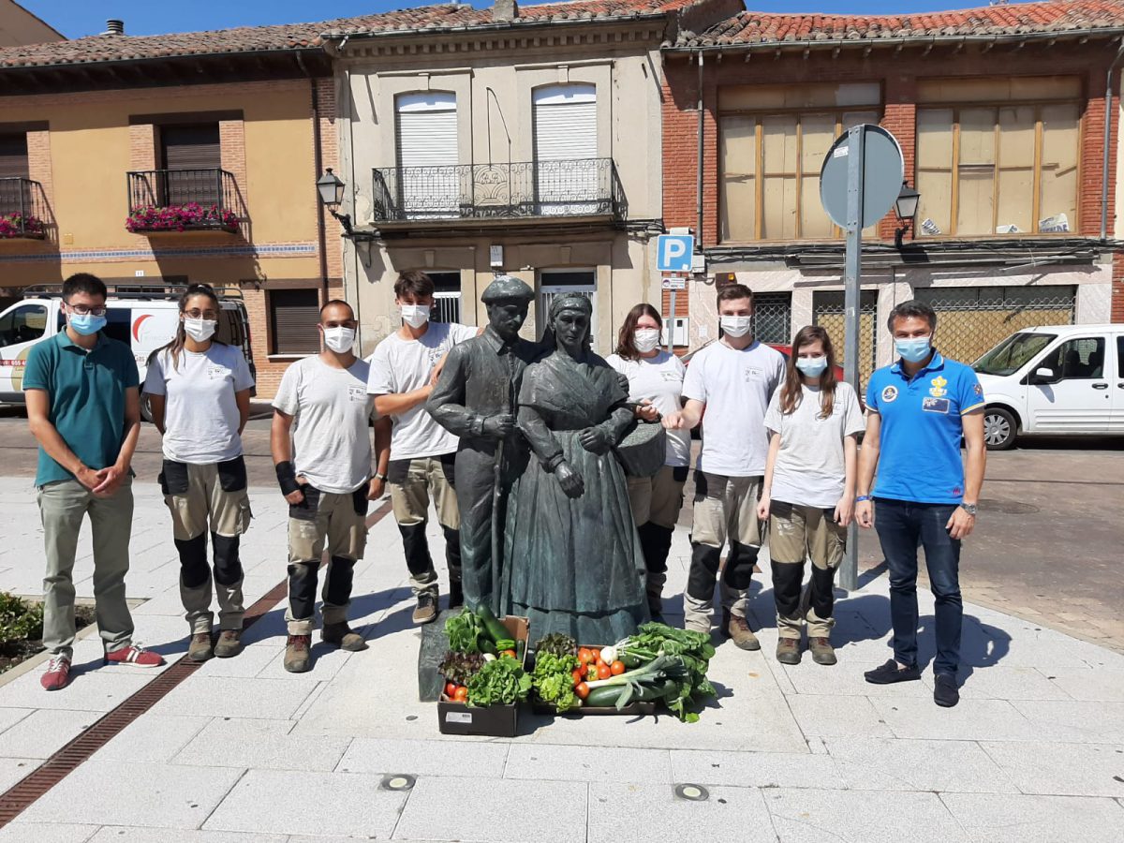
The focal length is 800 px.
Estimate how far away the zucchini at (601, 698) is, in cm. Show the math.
Opposite edges: (583, 705), (625, 686)
True span ≈ 20.9 cm
Span in pixels = √((625 - 583)² + (705 - 686)²) = 46 px
Depth = focal length × true span / span in pixels = 800 × 20.9 / 46 = 363.5 cm
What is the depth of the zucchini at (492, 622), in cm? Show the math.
Opposite edges: (479, 604), (512, 641)
True span ≈ 23.4 cm
Span in pixels = √((512 - 479)² + (641 - 604)²) = 50 px
Depth = focal length × true span / span in pixels = 800 × 23.4 / 50 = 374.4 cm
